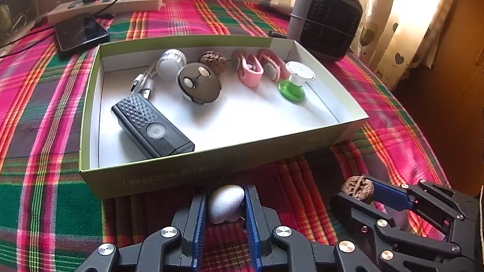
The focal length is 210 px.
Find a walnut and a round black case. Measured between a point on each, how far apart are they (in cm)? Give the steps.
Walnut: at (214, 61), depth ≈ 19.7 cm
Round black case: at (199, 83), depth ≈ 17.5 cm
Offset in the image plane ≈ 3.1 cm
Depth offset = 19.7 - 17.5 = 2.2 cm
Straight-line distance = √(offset in the image plane² + depth offset²) = √(3.1² + 2.2²) = 3.8 cm
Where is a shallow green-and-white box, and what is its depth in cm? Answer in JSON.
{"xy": [221, 166], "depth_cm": 13.0}
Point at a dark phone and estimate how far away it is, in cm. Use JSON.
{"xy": [81, 32], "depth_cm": 22.9}
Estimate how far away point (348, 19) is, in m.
0.248
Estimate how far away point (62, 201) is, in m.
0.106
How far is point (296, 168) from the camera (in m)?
0.162
